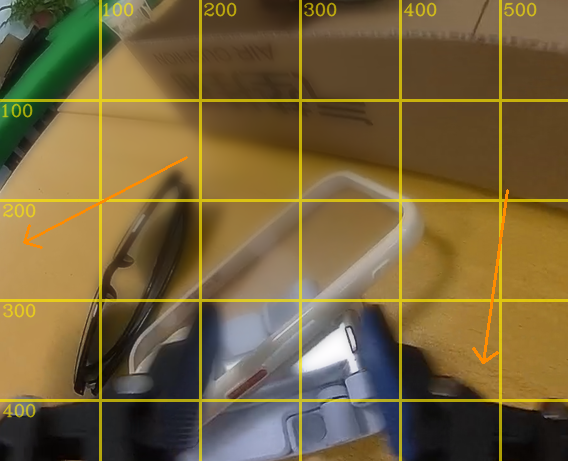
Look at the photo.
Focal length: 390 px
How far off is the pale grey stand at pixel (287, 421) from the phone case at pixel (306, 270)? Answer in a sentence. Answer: It's about 7.0 cm.
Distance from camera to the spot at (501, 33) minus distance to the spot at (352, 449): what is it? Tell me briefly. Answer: By about 6.5 cm.
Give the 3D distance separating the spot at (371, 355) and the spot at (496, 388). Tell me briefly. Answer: Best guess: 6.2 cm.
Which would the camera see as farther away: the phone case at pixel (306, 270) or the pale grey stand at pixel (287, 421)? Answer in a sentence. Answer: The phone case is the farther one.
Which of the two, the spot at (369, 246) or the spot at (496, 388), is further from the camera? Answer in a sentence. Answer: That would be the spot at (369, 246).
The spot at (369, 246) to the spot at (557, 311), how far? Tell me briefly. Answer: Estimated: 8.7 cm.
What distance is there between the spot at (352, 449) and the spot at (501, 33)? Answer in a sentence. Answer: I get 24.5 cm.
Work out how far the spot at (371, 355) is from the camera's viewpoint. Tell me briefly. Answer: Maybe 9.6 cm.
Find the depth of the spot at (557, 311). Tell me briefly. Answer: Somewhere near 11.8 cm.
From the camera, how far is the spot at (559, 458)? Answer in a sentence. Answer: The camera is 5.1 cm from the spot at (559, 458).
